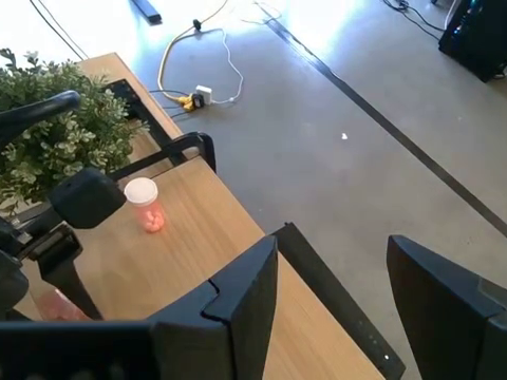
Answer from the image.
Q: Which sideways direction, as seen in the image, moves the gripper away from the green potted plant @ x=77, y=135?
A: right
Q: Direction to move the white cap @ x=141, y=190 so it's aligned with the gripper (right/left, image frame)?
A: right
